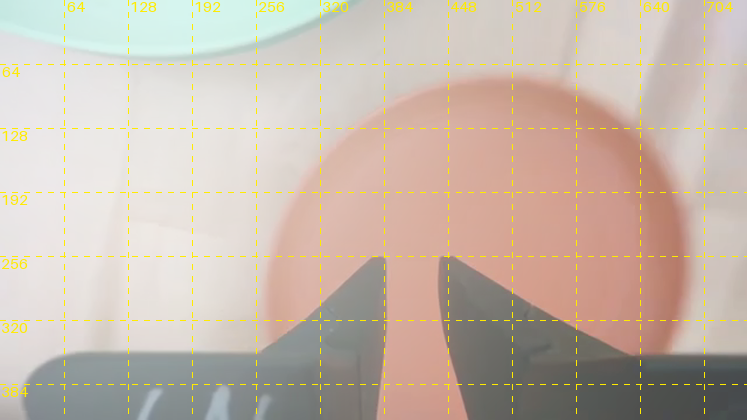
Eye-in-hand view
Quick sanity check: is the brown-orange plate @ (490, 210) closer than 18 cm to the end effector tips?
yes
